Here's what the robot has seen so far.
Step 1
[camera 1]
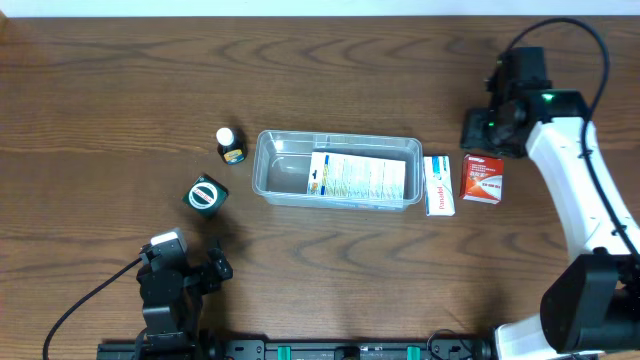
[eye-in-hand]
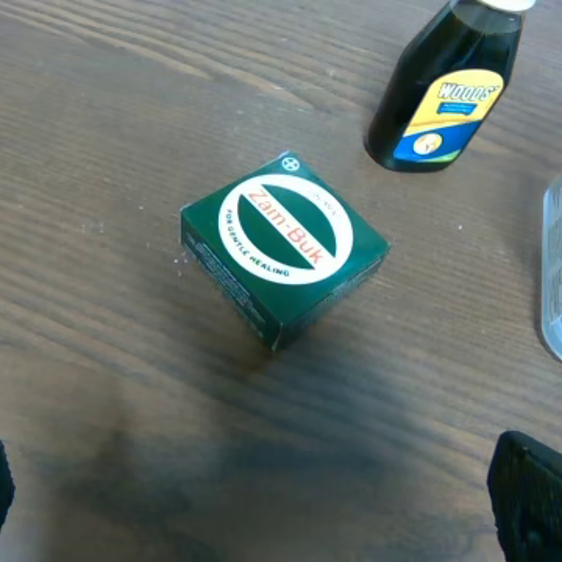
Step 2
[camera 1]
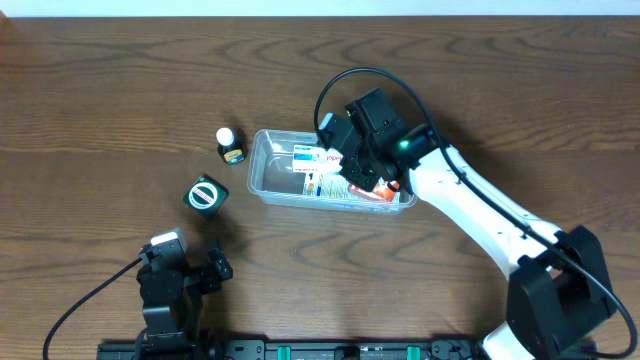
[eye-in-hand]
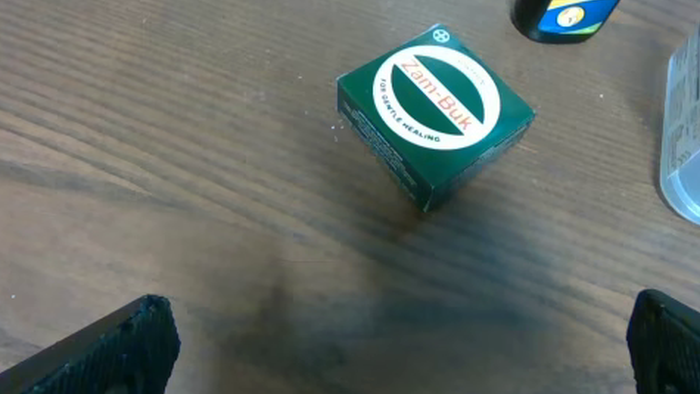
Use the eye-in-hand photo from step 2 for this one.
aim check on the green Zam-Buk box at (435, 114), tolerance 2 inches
yes

